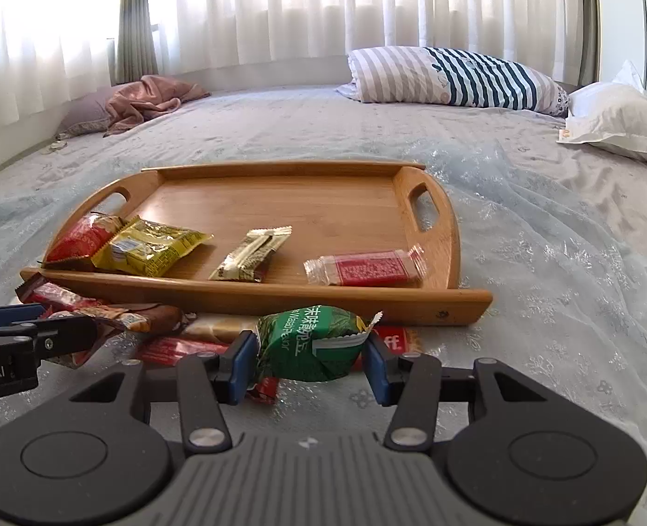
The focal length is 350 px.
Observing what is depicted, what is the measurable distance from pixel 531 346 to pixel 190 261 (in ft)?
0.84

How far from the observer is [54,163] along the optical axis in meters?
0.66

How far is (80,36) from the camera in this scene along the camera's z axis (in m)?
0.94

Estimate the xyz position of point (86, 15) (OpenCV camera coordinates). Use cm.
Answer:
(-100.2, -105.7, 92.5)

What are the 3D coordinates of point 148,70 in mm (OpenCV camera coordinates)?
(-852, -947, 1355)

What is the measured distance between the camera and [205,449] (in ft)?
0.17

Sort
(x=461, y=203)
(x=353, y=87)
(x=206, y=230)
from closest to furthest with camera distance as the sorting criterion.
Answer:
1. (x=206, y=230)
2. (x=461, y=203)
3. (x=353, y=87)

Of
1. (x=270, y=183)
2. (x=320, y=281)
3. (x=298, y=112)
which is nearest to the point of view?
(x=320, y=281)

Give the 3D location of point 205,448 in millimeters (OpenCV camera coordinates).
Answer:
(-21, 34, 53)

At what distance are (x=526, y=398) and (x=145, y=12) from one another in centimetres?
190.2

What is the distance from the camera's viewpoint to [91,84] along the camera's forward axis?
109.0 cm

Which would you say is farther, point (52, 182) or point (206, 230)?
point (52, 182)

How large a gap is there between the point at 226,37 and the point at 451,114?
46.61 inches

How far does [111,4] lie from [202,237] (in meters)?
1.67

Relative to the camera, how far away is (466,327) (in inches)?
8.02

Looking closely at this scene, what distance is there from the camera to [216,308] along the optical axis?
0.680 feet

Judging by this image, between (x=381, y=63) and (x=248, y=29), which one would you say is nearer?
(x=381, y=63)

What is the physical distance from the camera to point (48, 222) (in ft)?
1.08

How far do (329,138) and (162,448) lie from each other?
0.62 m

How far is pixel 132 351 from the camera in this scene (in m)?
0.18

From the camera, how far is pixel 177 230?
0.28 meters

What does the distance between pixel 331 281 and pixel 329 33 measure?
154.8 centimetres

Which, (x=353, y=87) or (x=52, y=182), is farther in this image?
(x=353, y=87)
